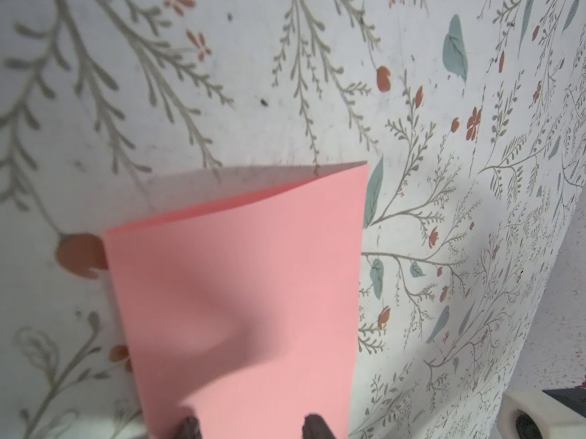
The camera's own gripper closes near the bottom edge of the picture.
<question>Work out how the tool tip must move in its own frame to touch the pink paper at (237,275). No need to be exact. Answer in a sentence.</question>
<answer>You'd move 4 mm left, 44 mm up and 16 mm forward.</answer>
